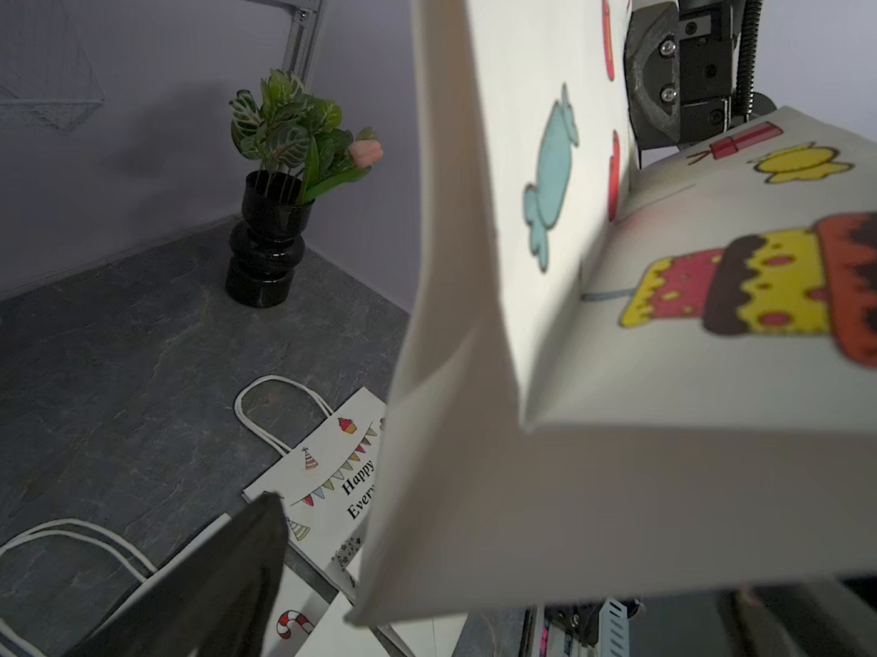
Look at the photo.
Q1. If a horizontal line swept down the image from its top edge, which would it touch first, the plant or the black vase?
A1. the plant

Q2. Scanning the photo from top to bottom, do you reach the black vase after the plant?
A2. yes

